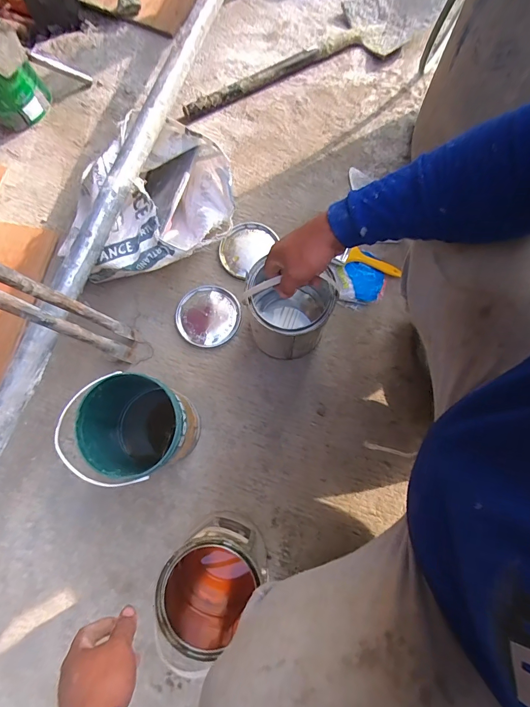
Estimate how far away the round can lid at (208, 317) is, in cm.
83.6
